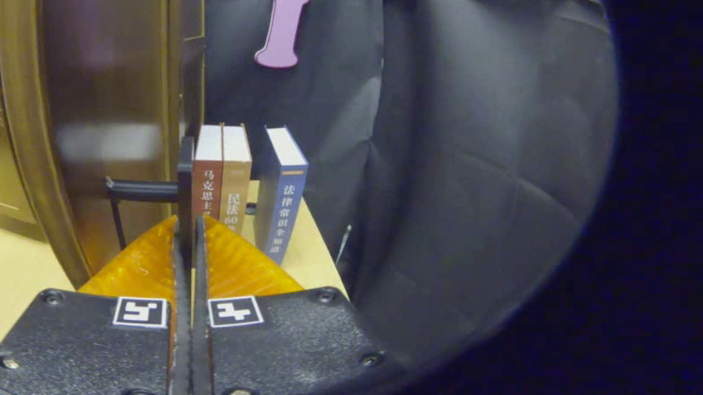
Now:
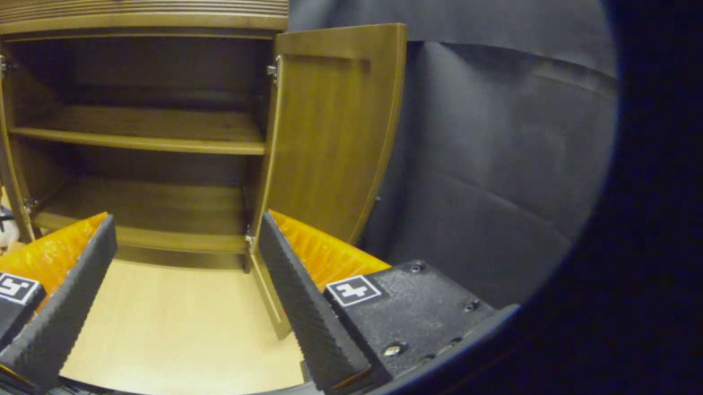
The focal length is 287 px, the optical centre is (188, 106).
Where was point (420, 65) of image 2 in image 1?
[422, 9]
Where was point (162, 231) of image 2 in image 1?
hidden
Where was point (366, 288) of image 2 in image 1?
on the gripper
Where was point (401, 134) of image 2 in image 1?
[404, 101]
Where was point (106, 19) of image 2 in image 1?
out of view
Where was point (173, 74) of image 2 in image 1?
hidden
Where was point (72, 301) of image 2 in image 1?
on the gripper
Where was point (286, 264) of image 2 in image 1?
on the gripper
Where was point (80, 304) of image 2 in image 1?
on the gripper
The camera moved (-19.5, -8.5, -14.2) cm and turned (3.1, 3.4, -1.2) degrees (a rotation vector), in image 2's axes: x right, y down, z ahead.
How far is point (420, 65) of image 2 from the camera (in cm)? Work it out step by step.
Same point in image 1: (422, 9)
Lens distortion: too large to triangulate
Estimated depth ≈ 73.5 cm
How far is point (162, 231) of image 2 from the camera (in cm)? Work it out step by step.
Same point in image 1: hidden, so can't triangulate
Estimated depth ≈ 63.5 cm
